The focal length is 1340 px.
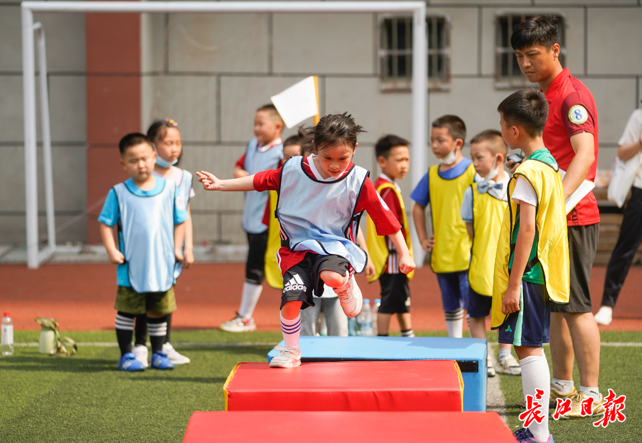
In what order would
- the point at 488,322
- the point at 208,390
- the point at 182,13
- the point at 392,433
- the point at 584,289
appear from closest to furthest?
1. the point at 392,433
2. the point at 584,289
3. the point at 208,390
4. the point at 488,322
5. the point at 182,13

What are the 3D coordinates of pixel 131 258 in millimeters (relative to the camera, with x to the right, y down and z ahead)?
(-1278, 249, 9023)

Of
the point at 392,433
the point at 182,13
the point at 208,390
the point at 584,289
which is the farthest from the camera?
the point at 182,13

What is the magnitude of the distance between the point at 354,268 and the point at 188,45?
16.8m

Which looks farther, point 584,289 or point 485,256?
point 485,256

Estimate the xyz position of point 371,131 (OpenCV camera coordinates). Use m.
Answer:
(0.87, -1.56, 23.11)

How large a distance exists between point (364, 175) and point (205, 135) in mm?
16632

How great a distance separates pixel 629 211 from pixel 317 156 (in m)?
5.66

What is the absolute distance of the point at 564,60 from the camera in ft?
75.2

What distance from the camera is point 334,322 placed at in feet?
29.1

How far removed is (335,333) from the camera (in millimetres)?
8867

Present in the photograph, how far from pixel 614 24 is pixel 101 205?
9.14 metres

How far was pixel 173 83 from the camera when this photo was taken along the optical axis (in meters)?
22.7

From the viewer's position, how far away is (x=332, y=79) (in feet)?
75.9

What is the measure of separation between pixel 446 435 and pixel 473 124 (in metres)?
18.8

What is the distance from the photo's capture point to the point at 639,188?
11.6 m

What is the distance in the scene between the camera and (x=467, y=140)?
23.1 metres

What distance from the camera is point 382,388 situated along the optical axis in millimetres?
5570

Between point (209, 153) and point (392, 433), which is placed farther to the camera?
point (209, 153)

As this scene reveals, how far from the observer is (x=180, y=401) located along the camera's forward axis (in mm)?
7832

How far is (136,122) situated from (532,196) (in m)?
16.7

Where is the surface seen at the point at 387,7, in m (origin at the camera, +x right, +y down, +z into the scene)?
(0.86, -2.77, 17.39)

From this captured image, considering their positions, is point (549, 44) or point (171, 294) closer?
point (549, 44)
